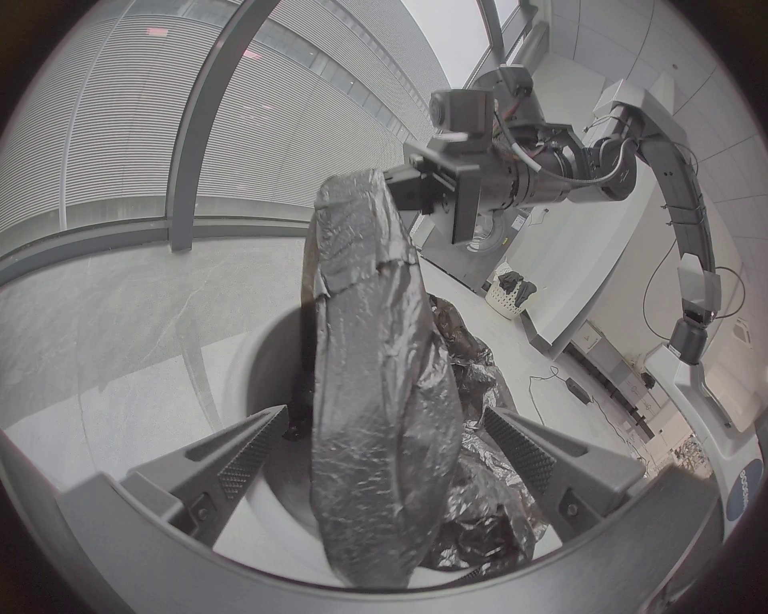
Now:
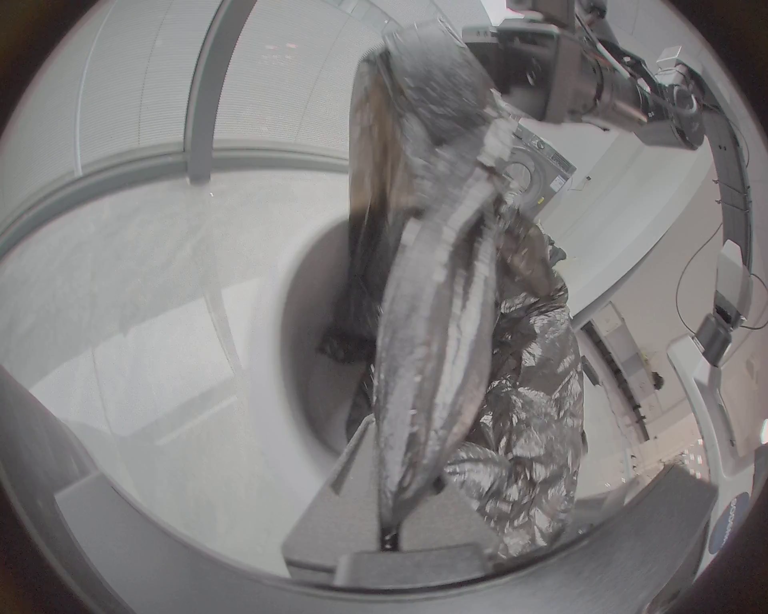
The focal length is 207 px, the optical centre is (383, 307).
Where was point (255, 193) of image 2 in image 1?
[236, 264]
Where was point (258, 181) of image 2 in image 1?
[239, 250]
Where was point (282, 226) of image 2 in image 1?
[264, 298]
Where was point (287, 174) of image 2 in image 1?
[266, 242]
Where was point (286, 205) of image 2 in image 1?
[267, 275]
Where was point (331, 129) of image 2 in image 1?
[306, 196]
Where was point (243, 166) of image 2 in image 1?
[223, 234]
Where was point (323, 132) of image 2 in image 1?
[298, 199]
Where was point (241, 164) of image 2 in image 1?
[221, 233]
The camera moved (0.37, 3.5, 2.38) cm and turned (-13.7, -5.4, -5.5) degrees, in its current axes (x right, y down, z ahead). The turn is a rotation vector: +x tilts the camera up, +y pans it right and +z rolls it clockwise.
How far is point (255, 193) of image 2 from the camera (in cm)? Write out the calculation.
Match in image 1: (236, 264)
Lens distortion: too large to triangulate
Depth ≈ 49.8 cm
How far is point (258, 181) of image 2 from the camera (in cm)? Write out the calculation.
Match in image 1: (239, 250)
Lens distortion: too large to triangulate
Depth ≈ 54.5 cm
